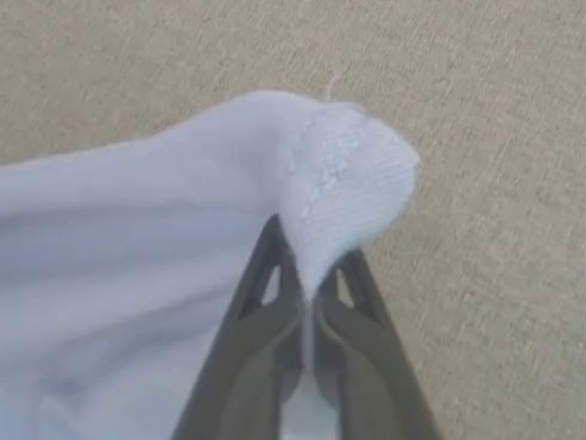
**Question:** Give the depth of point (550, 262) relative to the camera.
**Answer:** ~214 mm

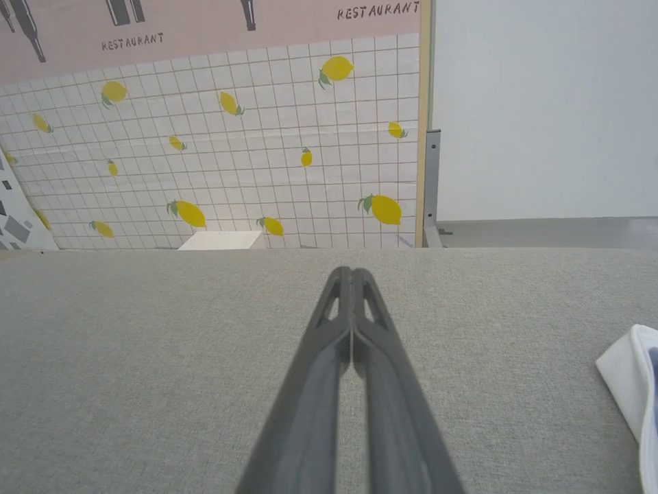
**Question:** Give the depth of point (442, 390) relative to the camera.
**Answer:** ~243 mm

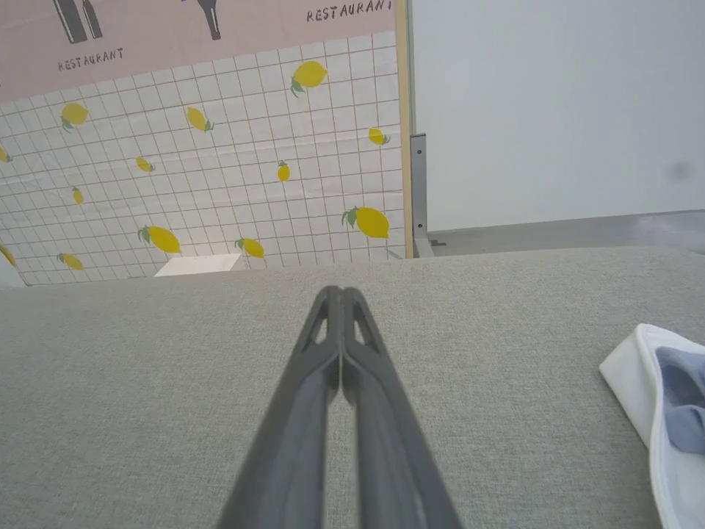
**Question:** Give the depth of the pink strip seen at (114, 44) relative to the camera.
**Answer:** ~763 mm

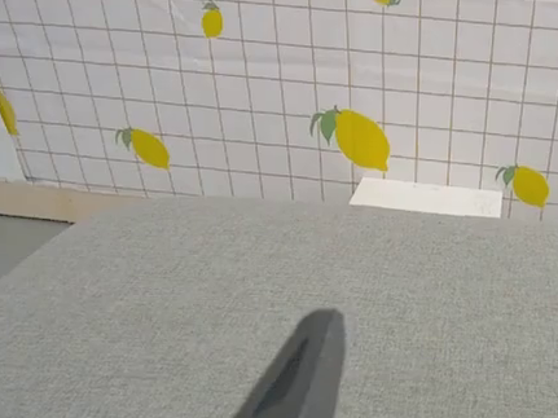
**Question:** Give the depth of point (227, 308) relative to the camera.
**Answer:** ~371 mm

